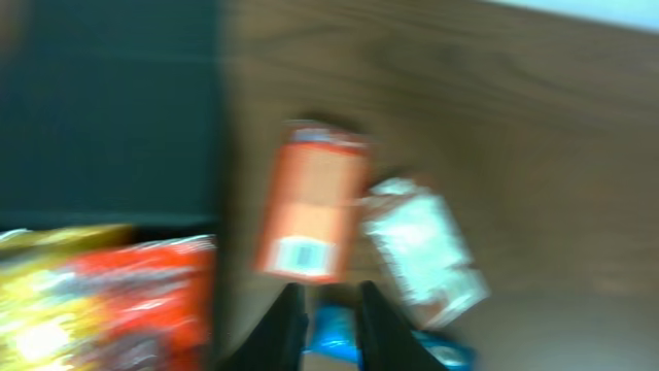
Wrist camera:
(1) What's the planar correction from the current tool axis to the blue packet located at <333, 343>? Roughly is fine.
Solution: It's 0.01 metres to the right and 0.20 metres down in the gripper's frame.
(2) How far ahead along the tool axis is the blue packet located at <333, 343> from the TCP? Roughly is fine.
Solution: Still 0.15 metres.
